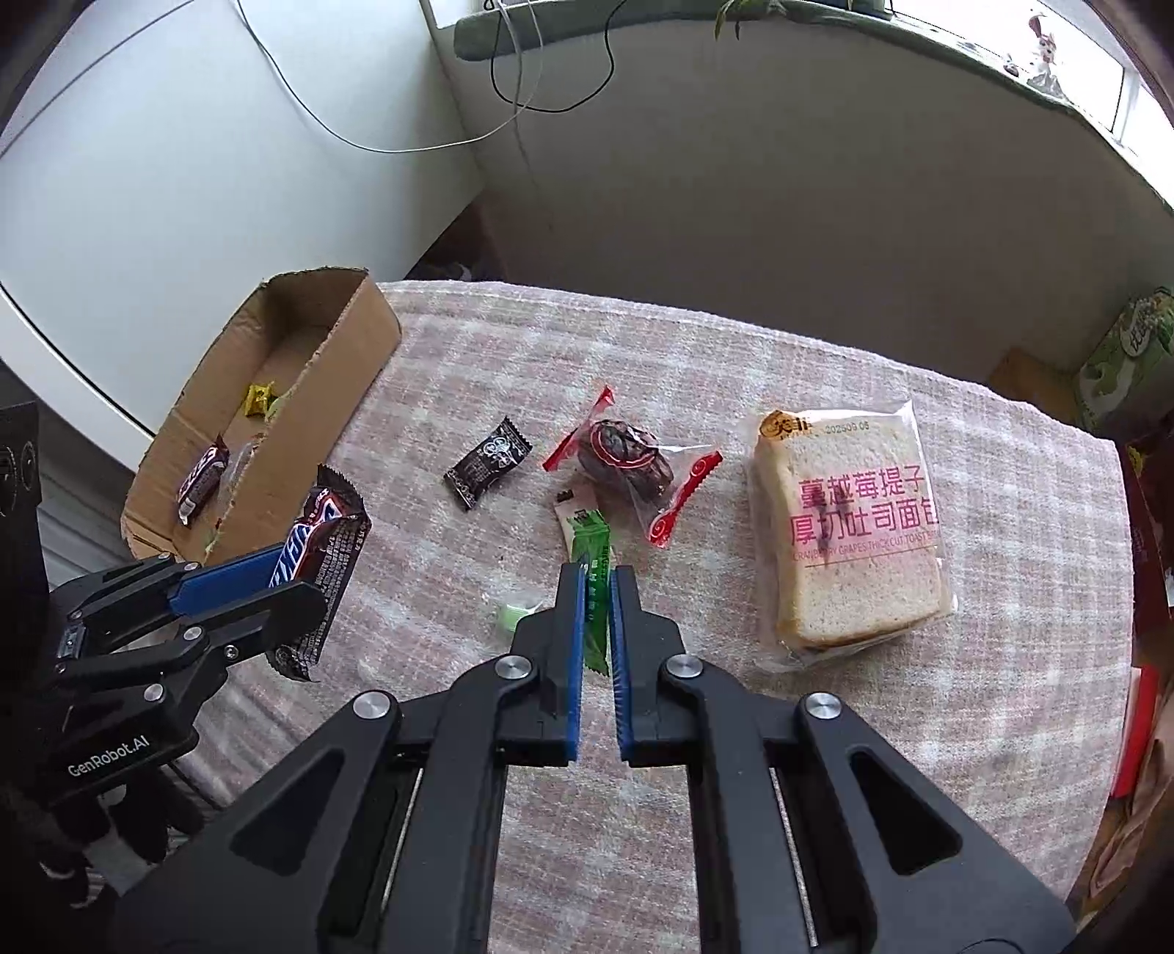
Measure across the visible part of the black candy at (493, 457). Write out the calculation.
Real size ≈ 5.0 cm
Endpoints: (455, 495), (520, 433)
Apparent size = √((520 - 455)² + (495 - 433)²) = 90 px
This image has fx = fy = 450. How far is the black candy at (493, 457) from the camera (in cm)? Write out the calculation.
Depth = focal length · real size / apparent size = 450 · 5.0 / 90 = 25.0 cm
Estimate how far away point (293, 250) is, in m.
0.386
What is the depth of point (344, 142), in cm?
38.2
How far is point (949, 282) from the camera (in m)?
0.470
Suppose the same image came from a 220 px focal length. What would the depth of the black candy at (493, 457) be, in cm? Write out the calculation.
Depth = focal length · real size / apparent size = 220 · 5.0 / 90 = 12.2 cm
